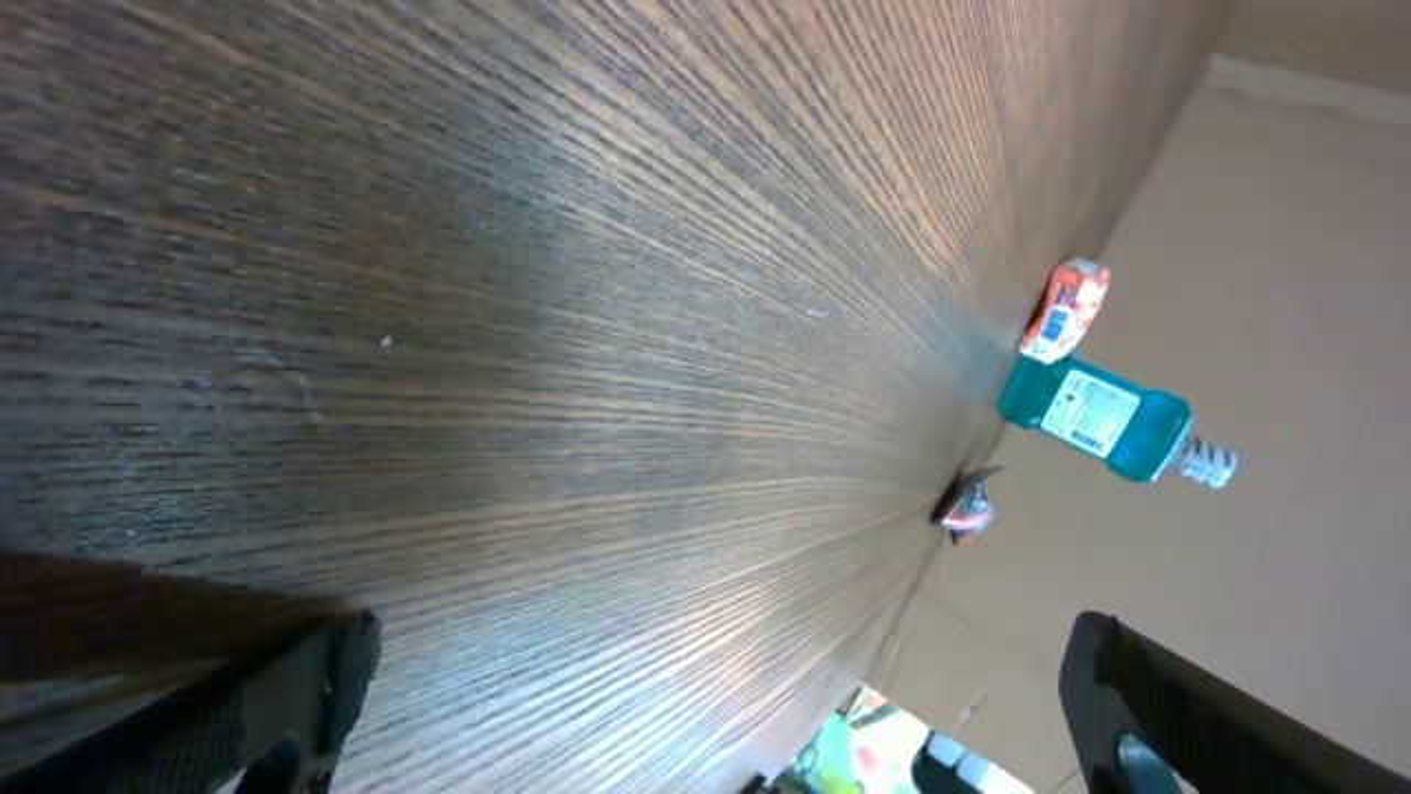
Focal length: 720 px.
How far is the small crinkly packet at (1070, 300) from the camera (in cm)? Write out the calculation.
Physical size ≈ 7.7 cm
Edges: (1043, 361), (1089, 261)
Apparent size = √((1089 − 1043)² + (361 − 261)²) = 110 px
Distance from the camera = focal length × physical size / apparent size = 720 × 7.7 / 110 = 50.4 cm
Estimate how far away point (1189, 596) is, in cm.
70.4
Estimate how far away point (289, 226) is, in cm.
6.8
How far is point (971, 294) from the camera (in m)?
0.323
